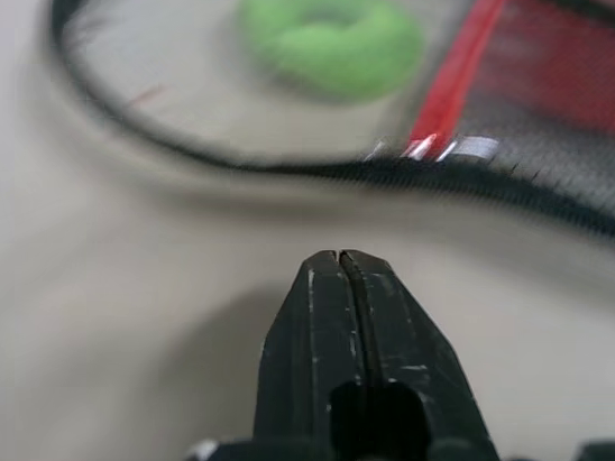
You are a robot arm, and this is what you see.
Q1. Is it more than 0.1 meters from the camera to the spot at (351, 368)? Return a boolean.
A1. false

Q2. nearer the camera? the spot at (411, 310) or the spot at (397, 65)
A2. the spot at (411, 310)

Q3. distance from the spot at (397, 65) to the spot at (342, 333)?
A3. about 0.101 meters

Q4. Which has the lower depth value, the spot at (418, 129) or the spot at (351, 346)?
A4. the spot at (351, 346)

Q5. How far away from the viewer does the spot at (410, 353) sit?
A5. about 0.063 meters

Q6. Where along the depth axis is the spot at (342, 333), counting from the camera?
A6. about 0.065 meters

